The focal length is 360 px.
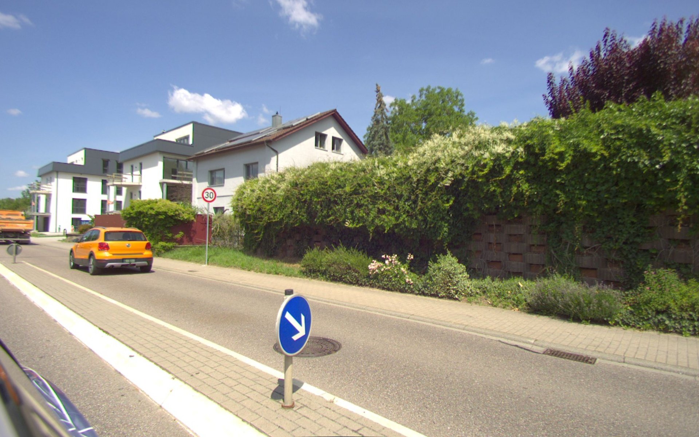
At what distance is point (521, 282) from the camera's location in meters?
7.27

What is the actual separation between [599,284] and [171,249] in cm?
1716

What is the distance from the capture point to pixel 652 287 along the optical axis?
6.22m

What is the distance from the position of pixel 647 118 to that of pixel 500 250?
3506 millimetres

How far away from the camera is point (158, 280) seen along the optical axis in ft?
33.5

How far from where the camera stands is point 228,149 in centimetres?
2770

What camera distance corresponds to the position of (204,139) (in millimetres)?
46053

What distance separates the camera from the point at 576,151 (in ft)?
21.6

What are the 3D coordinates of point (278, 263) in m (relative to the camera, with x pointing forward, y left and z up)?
(12.27, 2.21, -1.51)

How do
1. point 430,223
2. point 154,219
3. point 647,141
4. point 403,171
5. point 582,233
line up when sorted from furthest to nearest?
point 154,219 → point 403,171 → point 430,223 → point 582,233 → point 647,141

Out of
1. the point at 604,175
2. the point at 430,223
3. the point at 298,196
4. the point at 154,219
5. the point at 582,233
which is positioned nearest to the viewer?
the point at 604,175

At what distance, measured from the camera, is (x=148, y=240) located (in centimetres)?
1118

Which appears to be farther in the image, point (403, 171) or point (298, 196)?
point (298, 196)

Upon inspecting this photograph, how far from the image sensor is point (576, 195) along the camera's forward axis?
6.83 metres

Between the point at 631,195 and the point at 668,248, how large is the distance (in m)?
1.08

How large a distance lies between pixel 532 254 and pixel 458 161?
8.07 feet

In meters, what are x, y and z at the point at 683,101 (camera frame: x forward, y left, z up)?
(5.81, -5.44, 1.81)

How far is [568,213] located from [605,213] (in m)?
0.59

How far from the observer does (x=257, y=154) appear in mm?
25926

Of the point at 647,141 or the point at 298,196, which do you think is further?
the point at 298,196

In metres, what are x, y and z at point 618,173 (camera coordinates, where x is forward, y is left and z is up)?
(6.31, -4.76, 0.74)

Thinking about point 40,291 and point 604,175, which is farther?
point 40,291

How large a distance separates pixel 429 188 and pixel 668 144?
4220mm
